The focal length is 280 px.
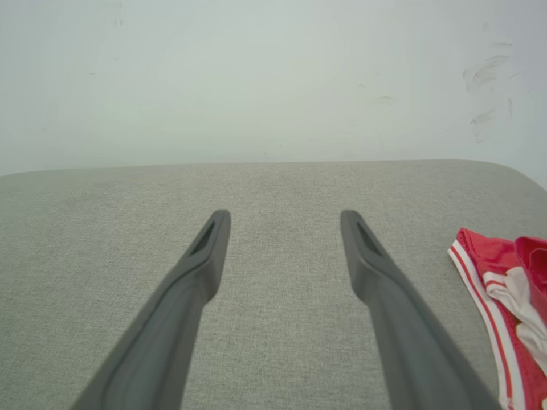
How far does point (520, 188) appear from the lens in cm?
38.3

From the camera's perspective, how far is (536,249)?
196 mm

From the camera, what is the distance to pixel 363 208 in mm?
355

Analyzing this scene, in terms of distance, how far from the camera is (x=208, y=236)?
94 mm

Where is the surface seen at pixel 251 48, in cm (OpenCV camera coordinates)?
(-4.5, -32.2, 56.6)

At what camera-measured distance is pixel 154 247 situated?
326 mm

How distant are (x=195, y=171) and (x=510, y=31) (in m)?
0.643

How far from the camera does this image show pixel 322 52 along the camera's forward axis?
0.551 metres

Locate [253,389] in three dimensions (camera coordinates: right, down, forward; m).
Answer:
(-0.014, 0.134, 0.201)

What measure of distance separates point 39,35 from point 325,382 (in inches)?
33.97

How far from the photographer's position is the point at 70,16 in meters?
0.577

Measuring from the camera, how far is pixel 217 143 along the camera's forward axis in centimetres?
68.4

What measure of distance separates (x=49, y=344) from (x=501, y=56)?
31.64 inches

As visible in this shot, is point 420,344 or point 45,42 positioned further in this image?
point 45,42

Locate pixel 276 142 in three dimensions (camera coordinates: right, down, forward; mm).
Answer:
(7, -151, 662)

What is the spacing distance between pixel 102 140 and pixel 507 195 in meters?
0.862

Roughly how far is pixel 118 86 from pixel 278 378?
69.9 centimetres

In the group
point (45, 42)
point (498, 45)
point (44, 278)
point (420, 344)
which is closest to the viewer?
point (420, 344)

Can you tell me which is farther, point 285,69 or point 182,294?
point 285,69

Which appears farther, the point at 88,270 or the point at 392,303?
the point at 88,270

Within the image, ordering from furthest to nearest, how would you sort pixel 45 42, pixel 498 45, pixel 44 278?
1. pixel 45 42
2. pixel 498 45
3. pixel 44 278

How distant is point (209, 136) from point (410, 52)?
0.469m

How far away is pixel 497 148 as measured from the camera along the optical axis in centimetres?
59.6
